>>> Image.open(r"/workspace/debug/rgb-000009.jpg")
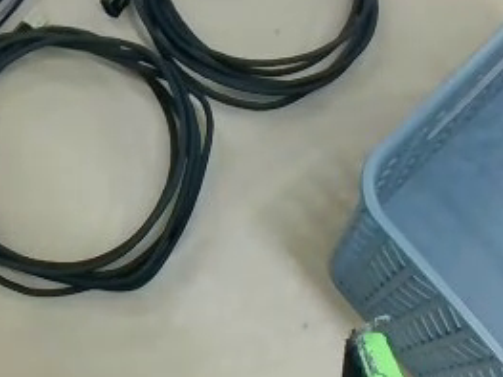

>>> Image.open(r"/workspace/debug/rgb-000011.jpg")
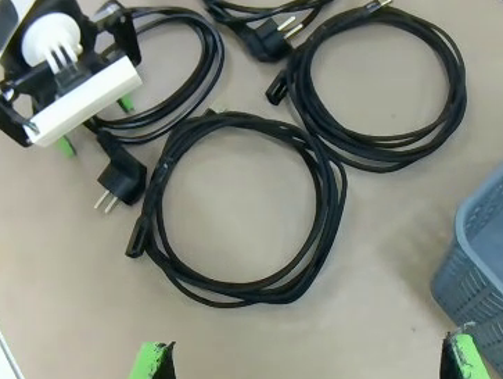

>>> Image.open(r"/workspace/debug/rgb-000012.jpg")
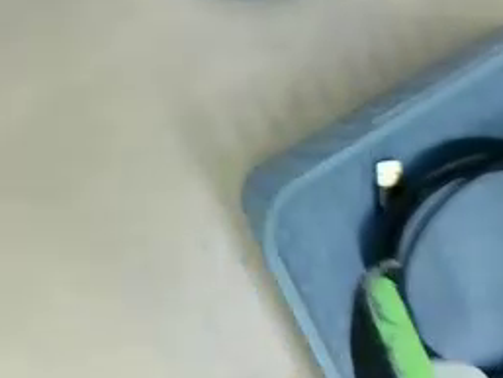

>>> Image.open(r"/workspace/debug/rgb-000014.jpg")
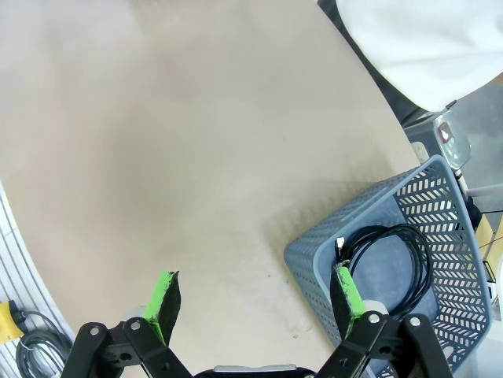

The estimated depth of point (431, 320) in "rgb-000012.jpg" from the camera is 16.1 in.
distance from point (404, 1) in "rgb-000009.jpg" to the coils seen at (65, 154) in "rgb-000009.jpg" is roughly 9.8 in
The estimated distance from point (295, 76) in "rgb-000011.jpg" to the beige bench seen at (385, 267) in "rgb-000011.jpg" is 7.4 in.
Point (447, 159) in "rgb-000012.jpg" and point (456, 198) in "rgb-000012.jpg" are 0.9 in apart.
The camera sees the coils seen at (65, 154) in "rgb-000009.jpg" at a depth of 15.6 in.
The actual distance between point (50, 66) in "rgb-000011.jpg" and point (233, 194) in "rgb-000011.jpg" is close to 7.4 in.
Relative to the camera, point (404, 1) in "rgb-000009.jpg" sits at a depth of 18.1 in.
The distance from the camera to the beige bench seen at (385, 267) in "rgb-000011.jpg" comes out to 14.8 in.
